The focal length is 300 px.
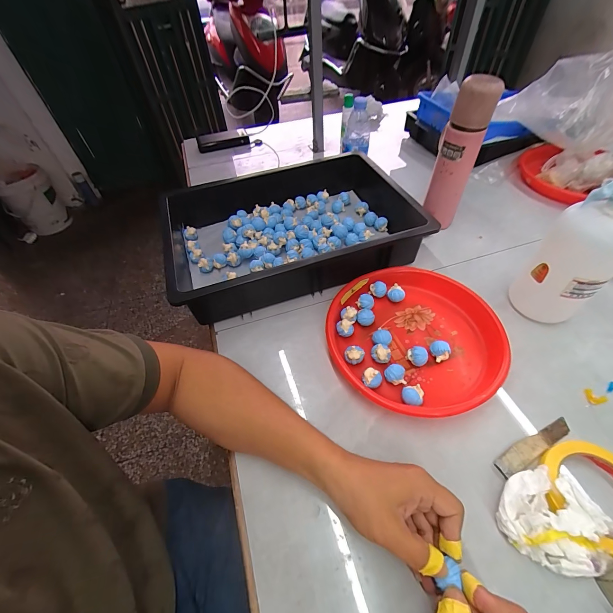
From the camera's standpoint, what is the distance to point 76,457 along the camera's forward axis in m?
0.275

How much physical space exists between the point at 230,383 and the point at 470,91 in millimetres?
547

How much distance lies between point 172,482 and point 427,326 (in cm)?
48.7

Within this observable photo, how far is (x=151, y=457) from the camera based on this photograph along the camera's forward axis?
1051 millimetres

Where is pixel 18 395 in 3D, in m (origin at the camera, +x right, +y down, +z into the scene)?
(-0.217, 0.067, 0.225)

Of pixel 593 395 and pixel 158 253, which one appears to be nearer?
pixel 593 395

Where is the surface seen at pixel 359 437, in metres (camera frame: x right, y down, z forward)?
(0.068, 0.167, 0.383)

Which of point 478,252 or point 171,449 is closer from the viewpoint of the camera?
point 478,252

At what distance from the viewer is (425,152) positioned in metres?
0.883

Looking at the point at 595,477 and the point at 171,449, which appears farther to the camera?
the point at 171,449

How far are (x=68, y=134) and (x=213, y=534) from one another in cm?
209.7

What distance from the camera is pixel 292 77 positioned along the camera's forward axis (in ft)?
7.580

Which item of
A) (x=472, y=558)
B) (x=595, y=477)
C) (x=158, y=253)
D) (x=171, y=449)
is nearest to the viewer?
(x=472, y=558)

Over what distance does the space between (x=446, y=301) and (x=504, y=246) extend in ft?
0.696

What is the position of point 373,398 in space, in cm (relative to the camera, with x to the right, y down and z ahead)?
(8.6, 11.8, 38.4)

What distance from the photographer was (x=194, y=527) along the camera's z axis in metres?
0.420

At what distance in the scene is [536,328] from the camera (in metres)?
0.466

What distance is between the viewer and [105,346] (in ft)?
1.021

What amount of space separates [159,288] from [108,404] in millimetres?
1429

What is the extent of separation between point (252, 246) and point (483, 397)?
1.489ft

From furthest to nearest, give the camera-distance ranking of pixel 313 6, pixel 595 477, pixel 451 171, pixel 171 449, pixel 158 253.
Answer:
pixel 158 253, pixel 171 449, pixel 313 6, pixel 451 171, pixel 595 477

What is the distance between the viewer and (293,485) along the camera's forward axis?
0.357 m

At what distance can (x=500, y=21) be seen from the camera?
5.925 ft
